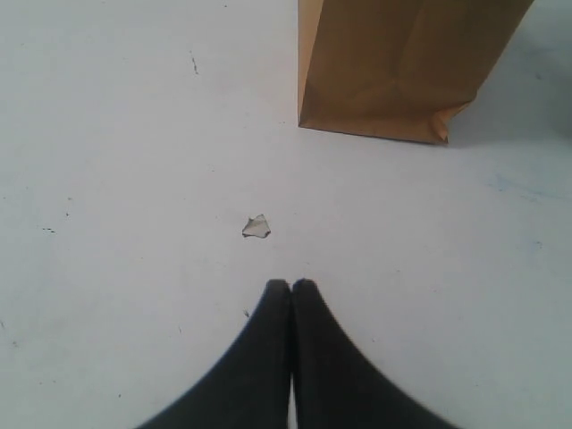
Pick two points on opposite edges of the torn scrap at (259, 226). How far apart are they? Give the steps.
Actual span ≈ 1.8 cm
Endpoints: (245, 226), (268, 226)
Span in pixels = 268 − 245 = 23 px
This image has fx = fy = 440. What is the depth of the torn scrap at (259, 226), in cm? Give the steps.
Distance from the camera = focal length × actual span ÷ span in pixels = 440 × 1.8 ÷ 23 = 34.4 cm
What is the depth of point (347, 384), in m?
0.070
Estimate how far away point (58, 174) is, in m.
0.340
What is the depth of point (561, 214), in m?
0.393
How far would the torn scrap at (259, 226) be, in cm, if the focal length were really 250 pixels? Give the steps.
Distance from the camera = focal length × actual span ÷ span in pixels = 250 × 1.8 ÷ 23 = 19.6 cm
